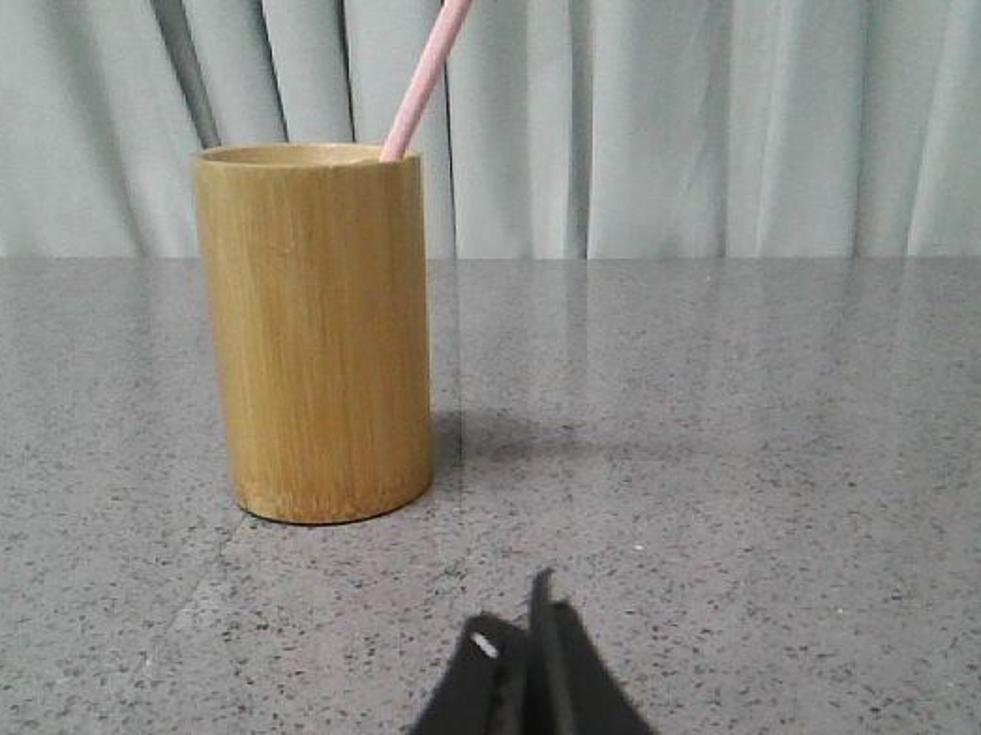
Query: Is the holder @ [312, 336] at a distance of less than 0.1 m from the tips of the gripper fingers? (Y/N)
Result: N
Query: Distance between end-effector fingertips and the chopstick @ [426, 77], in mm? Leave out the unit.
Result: 242
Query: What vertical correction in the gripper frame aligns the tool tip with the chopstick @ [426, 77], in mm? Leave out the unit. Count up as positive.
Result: 72
